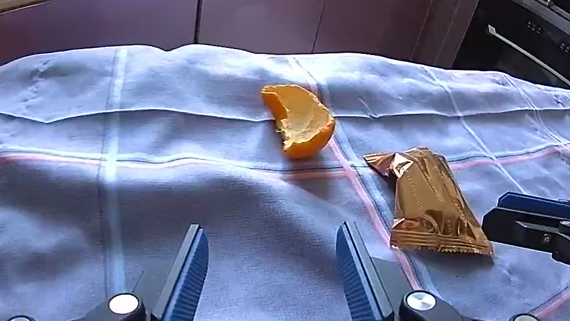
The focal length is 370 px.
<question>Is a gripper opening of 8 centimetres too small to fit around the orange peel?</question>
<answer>no</answer>
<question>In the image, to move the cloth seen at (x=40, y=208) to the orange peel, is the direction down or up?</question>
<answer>up</answer>
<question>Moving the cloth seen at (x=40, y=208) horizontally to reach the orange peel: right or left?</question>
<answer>right</answer>
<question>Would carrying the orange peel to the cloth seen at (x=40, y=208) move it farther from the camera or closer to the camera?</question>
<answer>closer</answer>
